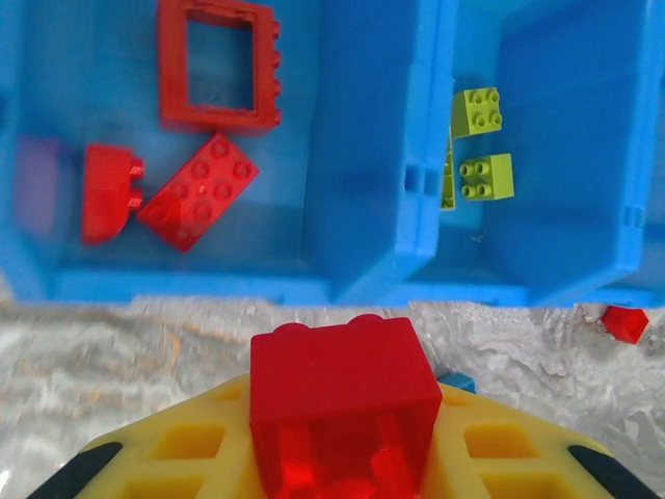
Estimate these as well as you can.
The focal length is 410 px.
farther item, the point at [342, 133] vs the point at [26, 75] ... point at [342, 133]
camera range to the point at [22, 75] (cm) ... 12.3
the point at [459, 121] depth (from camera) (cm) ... 29.8
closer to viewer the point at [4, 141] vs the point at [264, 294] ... point at [4, 141]
